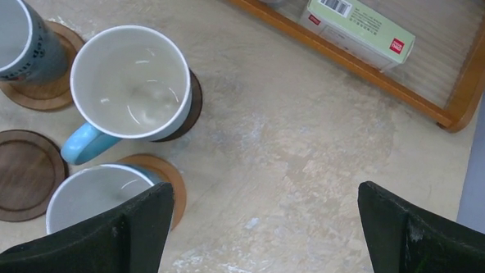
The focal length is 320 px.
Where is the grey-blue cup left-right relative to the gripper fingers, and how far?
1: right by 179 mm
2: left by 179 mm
2: left by 179 mm
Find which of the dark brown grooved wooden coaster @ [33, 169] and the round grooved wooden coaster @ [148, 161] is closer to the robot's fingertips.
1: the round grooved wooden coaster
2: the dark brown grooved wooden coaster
1: the round grooved wooden coaster
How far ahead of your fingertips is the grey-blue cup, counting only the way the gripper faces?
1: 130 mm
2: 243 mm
1: 130 mm
